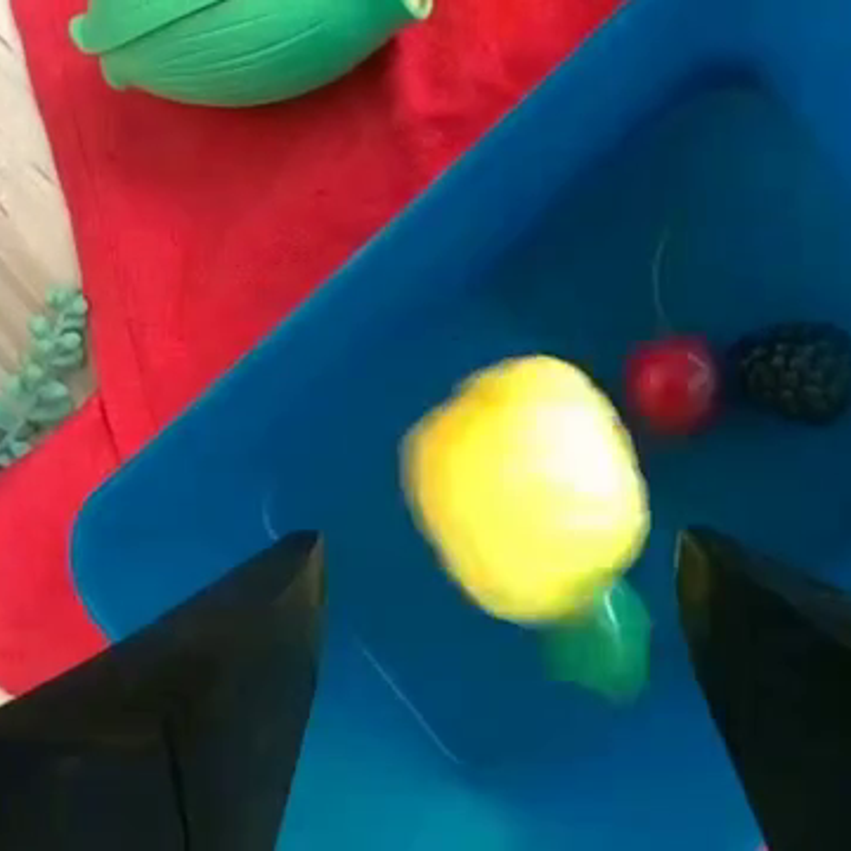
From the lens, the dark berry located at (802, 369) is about 16.8 cm away.
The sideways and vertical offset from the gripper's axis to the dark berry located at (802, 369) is 6.9 cm to the right and 0.8 cm up.
